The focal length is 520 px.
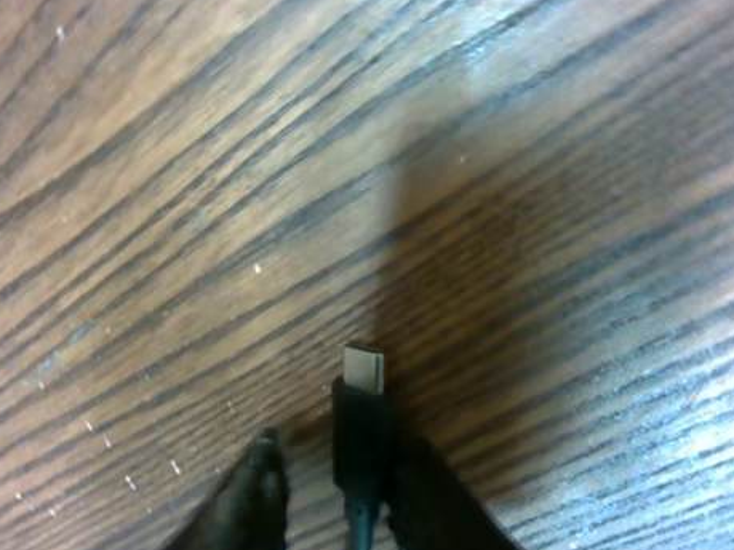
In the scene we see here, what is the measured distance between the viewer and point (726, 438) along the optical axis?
0.286 ft

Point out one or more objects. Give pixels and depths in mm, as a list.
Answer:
- charger (362, 405): 94 mm

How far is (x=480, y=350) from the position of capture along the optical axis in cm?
9.2

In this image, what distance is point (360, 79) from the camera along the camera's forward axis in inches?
3.39

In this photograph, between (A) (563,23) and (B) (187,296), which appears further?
(B) (187,296)

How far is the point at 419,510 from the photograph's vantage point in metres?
0.077

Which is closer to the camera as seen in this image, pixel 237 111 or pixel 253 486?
pixel 253 486

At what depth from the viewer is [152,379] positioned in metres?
0.106

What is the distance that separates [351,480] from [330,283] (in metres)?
0.038

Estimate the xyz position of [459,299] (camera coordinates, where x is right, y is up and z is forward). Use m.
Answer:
(0.016, -0.004, 0.091)

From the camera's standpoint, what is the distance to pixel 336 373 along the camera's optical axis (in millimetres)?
98

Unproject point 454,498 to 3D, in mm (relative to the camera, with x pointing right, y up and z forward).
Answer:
(12, -30, 69)

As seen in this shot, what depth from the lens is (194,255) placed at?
0.098 metres

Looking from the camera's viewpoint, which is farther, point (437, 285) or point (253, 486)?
point (437, 285)

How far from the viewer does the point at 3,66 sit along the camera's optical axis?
0.321 feet

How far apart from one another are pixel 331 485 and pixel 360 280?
42mm

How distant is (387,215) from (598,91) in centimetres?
3.8

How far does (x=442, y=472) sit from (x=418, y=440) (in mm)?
15
